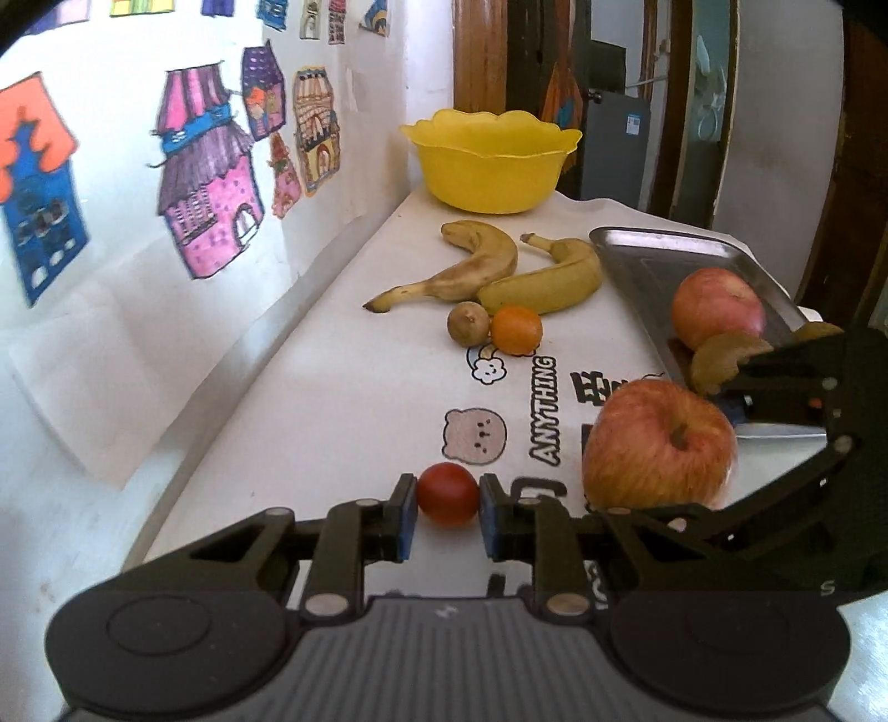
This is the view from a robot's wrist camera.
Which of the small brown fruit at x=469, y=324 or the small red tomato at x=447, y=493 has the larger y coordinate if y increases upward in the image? the small brown fruit
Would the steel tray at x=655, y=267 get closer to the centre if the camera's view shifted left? no
